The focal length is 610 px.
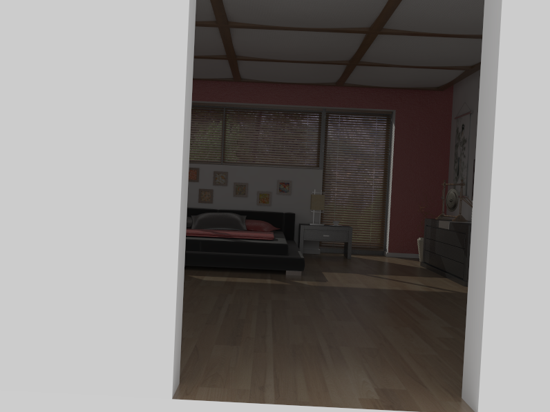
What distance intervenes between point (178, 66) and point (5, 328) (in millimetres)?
1234

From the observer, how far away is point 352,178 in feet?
29.6

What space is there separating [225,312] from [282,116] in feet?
17.0

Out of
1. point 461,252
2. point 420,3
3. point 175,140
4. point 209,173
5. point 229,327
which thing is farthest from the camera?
point 209,173

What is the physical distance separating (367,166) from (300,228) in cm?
148

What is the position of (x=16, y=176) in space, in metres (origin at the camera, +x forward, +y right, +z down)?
(2.37, -1.01, -0.12)

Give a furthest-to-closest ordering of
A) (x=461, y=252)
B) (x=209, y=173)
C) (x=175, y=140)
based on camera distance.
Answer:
(x=209, y=173) → (x=461, y=252) → (x=175, y=140)

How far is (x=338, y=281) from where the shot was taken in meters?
5.97

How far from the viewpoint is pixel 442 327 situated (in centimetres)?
406

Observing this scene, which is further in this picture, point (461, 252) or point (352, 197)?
point (352, 197)

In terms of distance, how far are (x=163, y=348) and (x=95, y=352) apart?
0.89 feet

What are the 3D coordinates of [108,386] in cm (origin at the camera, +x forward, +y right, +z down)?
(239, -66, 71)

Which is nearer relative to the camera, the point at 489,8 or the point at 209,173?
the point at 489,8

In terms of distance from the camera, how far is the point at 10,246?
2378 millimetres

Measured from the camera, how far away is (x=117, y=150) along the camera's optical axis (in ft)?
7.79

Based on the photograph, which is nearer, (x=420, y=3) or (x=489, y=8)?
(x=489, y=8)

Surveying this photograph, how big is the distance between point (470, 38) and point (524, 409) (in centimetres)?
419

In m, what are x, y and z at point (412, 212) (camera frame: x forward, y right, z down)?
(8.81, 1.97, 0.10)

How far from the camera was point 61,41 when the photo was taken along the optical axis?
2364mm

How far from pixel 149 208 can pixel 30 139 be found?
535mm

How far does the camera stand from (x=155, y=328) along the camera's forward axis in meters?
2.39

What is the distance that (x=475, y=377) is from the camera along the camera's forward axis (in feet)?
8.06

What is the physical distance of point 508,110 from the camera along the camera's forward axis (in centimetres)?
239
